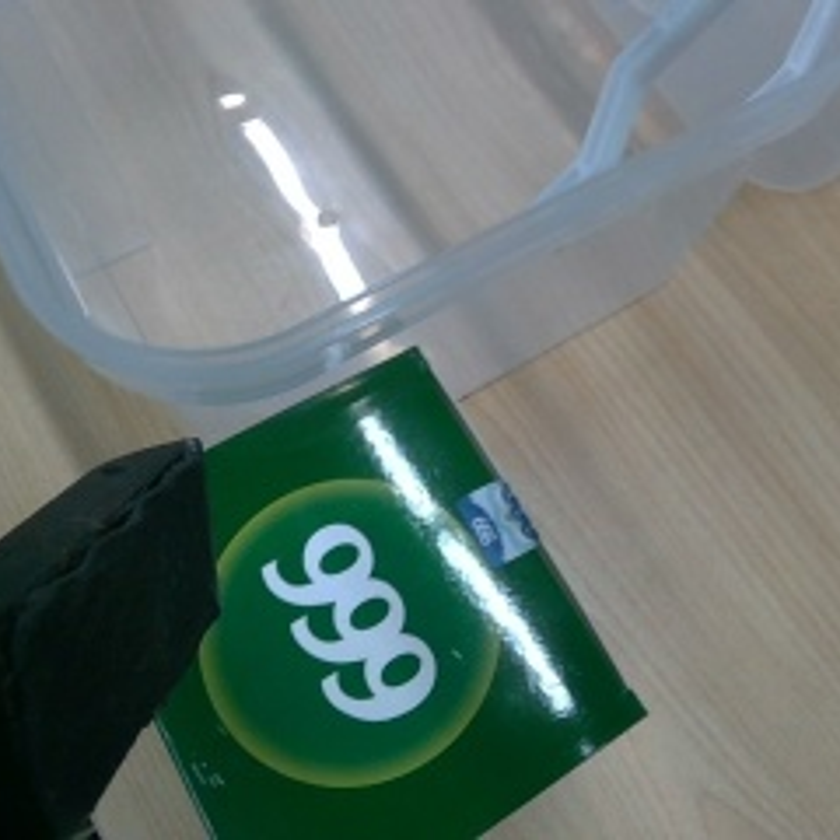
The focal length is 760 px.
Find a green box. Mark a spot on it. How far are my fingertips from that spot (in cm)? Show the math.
Where the fingertips would meet: at (555, 463), depth ≈ 11.2 cm
Green box: at (400, 691), depth ≈ 13.5 cm
Ahead = object depth − fingertip depth = 13.5 − 11.2 = 2.3 cm
Right of the fingertips ≈ -2.6 cm
Down from the fingertips ≈ 4.2 cm
Total distance = √(ahead² + right² + down²) = √(2.3² + (-2.6)² + 4.2²) = 5.4 cm
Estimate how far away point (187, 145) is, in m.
0.256
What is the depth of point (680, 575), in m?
0.231
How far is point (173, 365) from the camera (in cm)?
12.7
